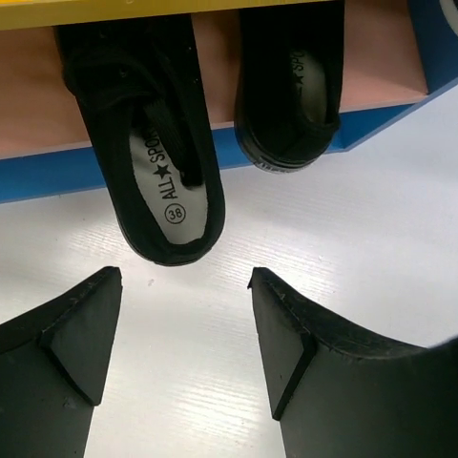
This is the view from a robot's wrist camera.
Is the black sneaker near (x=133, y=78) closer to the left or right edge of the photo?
left
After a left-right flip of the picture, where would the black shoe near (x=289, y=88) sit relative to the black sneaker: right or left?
left
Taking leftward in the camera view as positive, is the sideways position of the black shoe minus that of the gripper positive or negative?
negative
